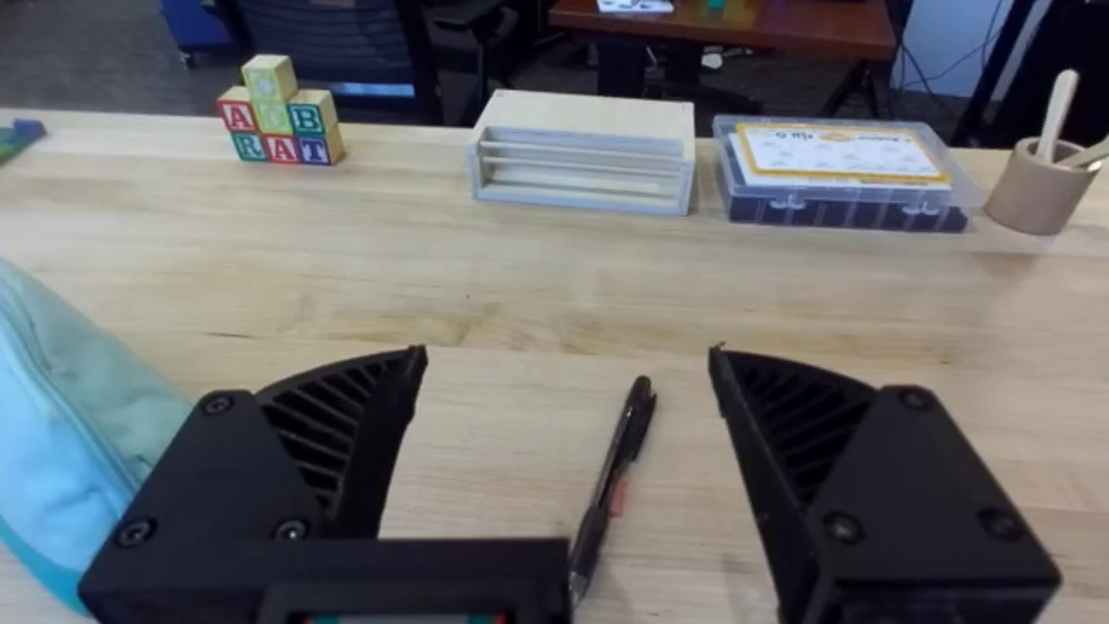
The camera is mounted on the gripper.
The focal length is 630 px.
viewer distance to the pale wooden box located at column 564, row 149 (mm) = 532
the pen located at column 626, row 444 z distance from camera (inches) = 13.5
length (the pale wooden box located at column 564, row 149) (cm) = 18.1
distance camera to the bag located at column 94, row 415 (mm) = 263
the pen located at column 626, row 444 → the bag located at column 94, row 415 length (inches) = 9.6
